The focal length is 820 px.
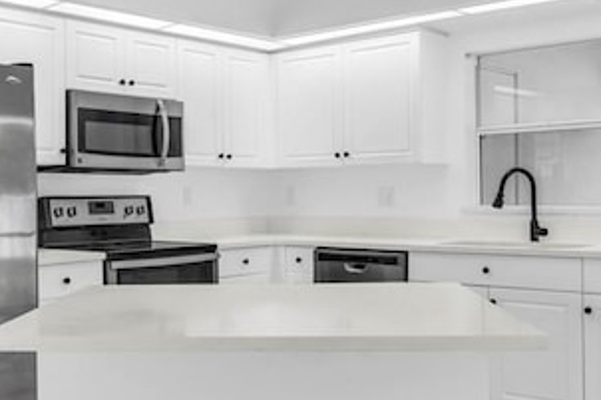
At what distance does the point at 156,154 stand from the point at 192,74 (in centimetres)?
65

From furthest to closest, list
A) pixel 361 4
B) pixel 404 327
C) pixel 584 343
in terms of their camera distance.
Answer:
pixel 361 4 → pixel 584 343 → pixel 404 327

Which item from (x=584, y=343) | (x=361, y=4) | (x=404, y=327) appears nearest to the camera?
(x=404, y=327)

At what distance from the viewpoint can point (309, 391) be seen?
1798 mm

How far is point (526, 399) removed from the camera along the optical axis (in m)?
3.94

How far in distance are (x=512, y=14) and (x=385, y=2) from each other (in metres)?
0.68

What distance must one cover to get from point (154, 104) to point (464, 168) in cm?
185

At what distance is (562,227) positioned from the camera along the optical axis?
4452mm

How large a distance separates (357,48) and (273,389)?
3.42 meters

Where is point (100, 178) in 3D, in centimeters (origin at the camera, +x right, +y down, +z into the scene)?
(-115, -13, 466)

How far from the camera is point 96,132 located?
417 cm

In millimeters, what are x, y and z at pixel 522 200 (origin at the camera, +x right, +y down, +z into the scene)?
(1253, 1, 4731)

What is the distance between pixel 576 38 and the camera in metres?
4.47

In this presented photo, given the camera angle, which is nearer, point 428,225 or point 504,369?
point 504,369

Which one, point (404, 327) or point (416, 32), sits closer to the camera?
point (404, 327)

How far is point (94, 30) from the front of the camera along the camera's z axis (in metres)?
4.28

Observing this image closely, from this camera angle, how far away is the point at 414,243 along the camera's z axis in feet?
14.4

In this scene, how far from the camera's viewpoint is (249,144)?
5.21m

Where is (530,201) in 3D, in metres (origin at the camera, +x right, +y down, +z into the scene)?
(1.29, 0.01, 4.69)

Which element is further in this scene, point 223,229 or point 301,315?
point 223,229

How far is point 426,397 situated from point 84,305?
860mm

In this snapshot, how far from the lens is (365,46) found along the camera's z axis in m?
4.90

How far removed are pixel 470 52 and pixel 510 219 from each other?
1007 mm
